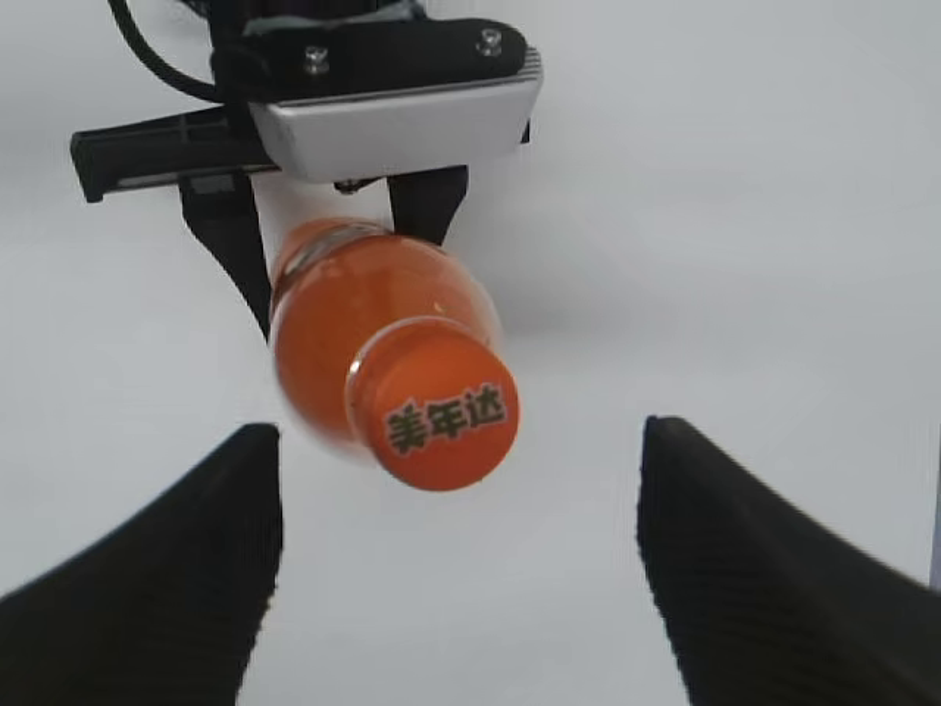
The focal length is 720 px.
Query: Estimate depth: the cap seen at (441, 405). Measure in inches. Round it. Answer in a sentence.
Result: From the lens, the cap seen at (441, 405) is about 5 inches away.
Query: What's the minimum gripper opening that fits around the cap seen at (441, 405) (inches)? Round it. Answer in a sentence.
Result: Width-wise, the cap seen at (441, 405) comes in at 1 inch.
